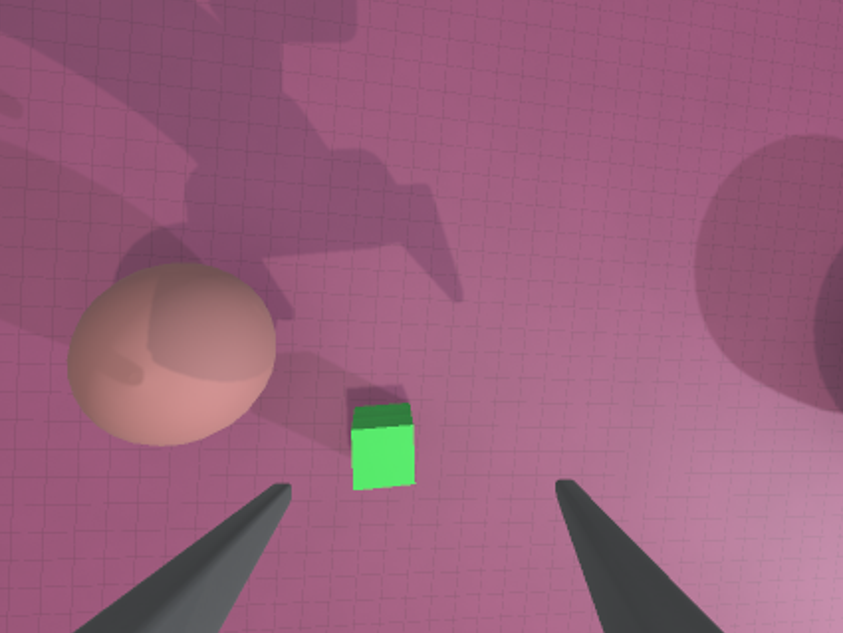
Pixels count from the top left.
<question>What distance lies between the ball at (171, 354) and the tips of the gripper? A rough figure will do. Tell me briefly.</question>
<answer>The gap between the jaw tips and the ball at (171, 354) is about 0.09 m.</answer>
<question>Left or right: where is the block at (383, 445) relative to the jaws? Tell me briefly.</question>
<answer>Aligning the TCP with the block at (383, 445) requires a shift to the left.</answer>
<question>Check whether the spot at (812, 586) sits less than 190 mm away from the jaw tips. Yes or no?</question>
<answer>no</answer>
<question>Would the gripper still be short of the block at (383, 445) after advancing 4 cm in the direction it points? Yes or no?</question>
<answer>yes</answer>
